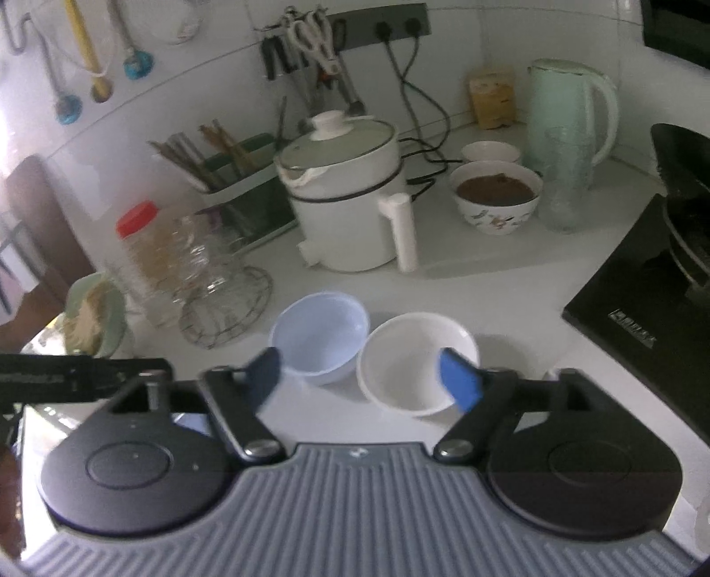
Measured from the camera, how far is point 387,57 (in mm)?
620

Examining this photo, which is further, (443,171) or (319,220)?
(443,171)

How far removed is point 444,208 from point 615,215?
0.328 metres

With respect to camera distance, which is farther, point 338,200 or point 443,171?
point 443,171

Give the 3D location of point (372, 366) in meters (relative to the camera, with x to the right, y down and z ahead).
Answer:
(0.012, 0.095, 0.330)

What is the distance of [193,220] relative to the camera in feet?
1.570

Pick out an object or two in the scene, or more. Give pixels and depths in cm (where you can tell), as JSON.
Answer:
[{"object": "pale blue plastic bowl", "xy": [320, 335], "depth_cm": 41.5}, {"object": "black stove", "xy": [648, 320]}, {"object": "white bowl", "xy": [413, 360], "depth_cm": 36.0}, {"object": "white electric pot", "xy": [351, 195], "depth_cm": 39.3}, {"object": "green kettle", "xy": [573, 116], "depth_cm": 42.9}]

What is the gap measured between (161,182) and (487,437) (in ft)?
2.141

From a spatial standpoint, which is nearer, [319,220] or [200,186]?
[319,220]

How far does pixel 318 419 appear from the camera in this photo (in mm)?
329

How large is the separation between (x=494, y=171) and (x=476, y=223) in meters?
0.129

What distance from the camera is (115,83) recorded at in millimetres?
385

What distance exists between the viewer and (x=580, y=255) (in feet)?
1.353

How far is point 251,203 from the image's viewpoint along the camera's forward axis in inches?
21.75

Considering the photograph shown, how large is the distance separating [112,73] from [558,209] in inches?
31.23

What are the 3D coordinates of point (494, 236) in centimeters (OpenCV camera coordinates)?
(20.9, -6.0, 48.3)

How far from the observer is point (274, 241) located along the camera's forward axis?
23.62 inches

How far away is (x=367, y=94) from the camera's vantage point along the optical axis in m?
0.650
